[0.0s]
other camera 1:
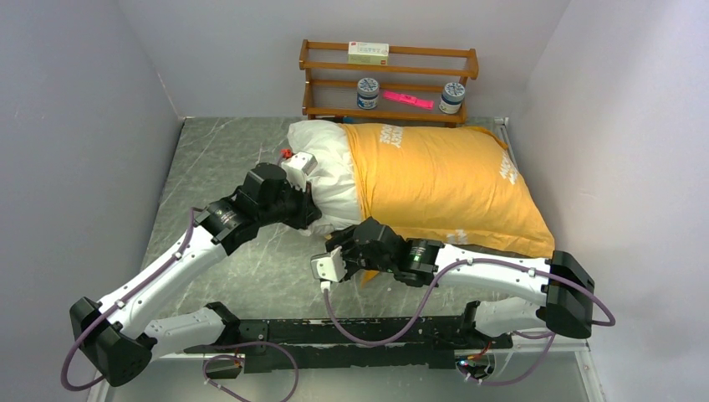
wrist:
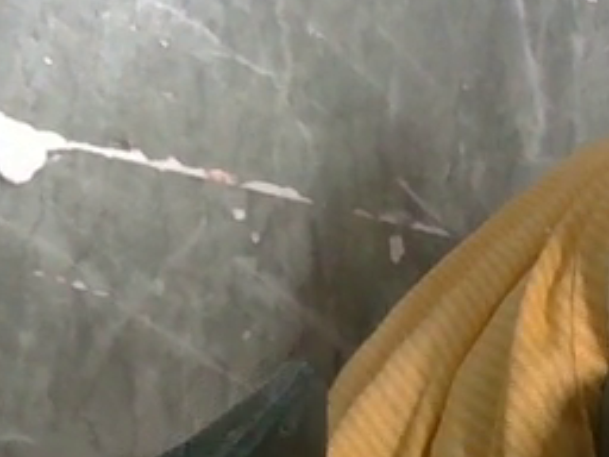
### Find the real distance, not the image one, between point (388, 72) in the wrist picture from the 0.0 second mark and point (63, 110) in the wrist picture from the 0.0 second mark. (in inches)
Approx. 4.1 inches.

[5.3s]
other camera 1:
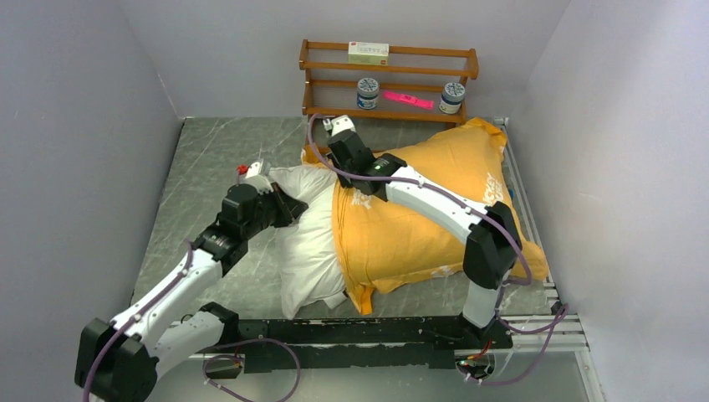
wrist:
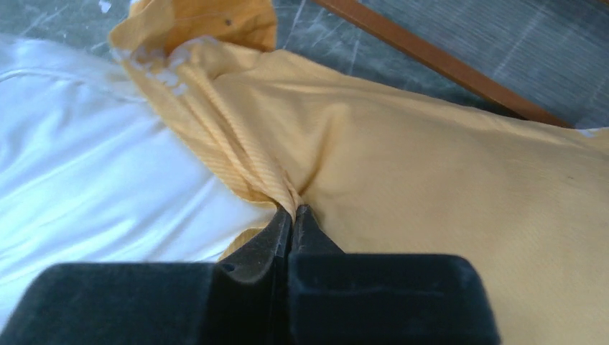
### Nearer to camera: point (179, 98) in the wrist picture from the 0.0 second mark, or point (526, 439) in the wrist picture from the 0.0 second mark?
Point (526, 439) in the wrist picture from the 0.0 second mark.

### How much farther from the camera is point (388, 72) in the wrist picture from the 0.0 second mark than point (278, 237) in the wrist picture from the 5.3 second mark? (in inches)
9.3 inches.

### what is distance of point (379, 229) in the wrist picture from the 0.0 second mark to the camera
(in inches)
Approx. 13.3 inches.

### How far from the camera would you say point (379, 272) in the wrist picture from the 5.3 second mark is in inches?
Approx. 1.3 inches.

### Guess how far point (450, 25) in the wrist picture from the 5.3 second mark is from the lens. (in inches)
Approx. 13.7 inches.

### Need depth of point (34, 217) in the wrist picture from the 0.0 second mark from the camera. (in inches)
Approx. 10.9 inches.

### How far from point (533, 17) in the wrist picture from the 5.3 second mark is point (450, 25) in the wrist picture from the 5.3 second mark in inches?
Approx. 4.1 inches.

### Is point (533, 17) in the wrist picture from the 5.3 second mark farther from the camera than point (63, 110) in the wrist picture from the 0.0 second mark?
Yes.

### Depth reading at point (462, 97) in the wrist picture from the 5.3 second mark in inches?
Approx. 13.7 inches.

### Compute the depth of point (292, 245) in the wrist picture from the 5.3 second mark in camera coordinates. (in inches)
Approx. 3.8 inches.

